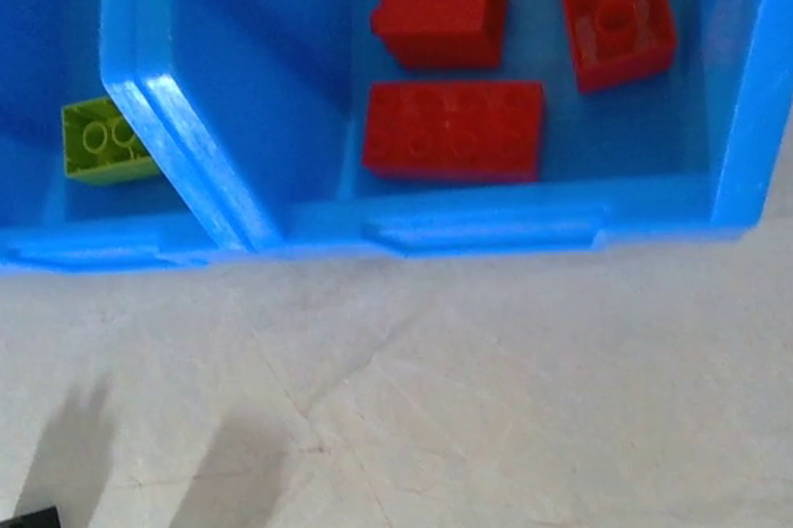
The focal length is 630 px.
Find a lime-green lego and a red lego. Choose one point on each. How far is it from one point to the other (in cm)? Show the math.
Lime-green lego: at (104, 153), depth: about 27.2 cm
Red lego: at (441, 13), depth: about 21.5 cm
Offset across the image: about 14.7 cm
Depth offset = 27.2 - 21.5 = 5.7 cm
Total distance = sqrt(offset across the image^2 + depth offset^2) = sqrt(14.7^2 + 5.7^2) = 15.8 cm
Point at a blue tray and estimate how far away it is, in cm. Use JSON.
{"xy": [240, 63], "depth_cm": 18.1}
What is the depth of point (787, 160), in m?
0.211
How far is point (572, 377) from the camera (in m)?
0.233
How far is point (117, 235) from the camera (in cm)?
22.9
